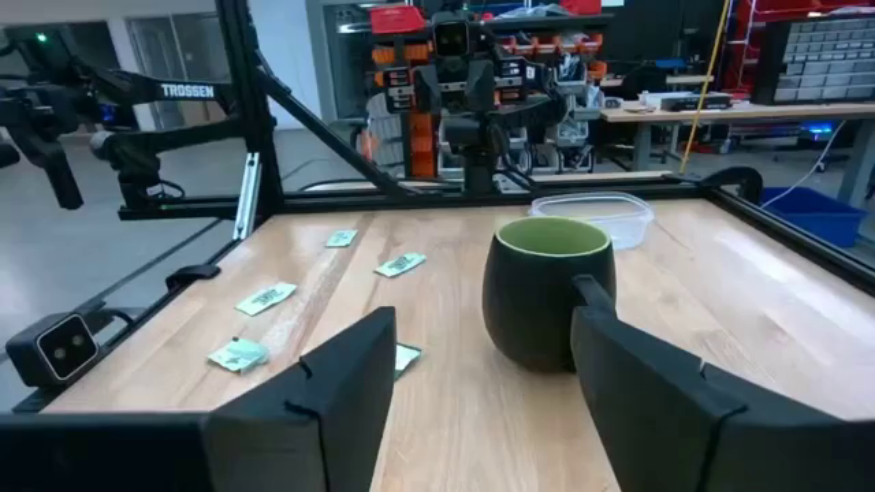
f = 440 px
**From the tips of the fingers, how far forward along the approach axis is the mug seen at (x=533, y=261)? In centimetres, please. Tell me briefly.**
About 18.2 cm, forward only.

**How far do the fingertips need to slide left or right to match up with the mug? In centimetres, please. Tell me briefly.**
Approximately 5.3 cm right.

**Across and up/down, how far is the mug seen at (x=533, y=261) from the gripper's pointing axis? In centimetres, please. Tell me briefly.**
Move the gripper 5.3 cm right and 5.9 cm down.

